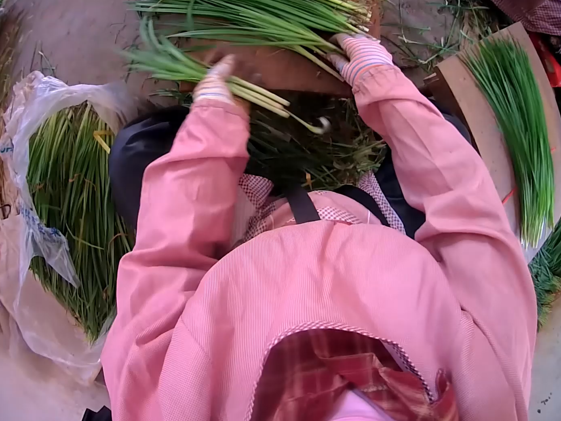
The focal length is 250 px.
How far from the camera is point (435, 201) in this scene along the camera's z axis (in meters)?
0.23

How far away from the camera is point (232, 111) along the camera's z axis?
0.28 metres

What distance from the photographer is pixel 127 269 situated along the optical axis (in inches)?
9.23

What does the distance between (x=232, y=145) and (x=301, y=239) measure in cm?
13.3

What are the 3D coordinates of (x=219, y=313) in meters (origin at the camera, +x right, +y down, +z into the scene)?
(-0.047, 0.079, 0.176)

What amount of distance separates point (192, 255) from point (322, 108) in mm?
495

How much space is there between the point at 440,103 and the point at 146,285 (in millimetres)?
576

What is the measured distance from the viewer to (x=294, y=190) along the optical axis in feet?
1.25

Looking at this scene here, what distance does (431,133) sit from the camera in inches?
9.71

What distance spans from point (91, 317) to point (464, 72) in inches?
38.65

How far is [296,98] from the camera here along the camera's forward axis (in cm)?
58.0

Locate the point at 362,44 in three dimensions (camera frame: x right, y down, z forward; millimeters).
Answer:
(118, -242, 288)

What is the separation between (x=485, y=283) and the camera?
0.511 ft

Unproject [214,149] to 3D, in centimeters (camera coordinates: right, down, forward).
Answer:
(-7.5, -6.9, 26.7)

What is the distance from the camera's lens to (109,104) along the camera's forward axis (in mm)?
344

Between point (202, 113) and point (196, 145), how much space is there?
0.04 meters

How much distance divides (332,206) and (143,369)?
0.30 m

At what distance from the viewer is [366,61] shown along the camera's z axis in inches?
11.16
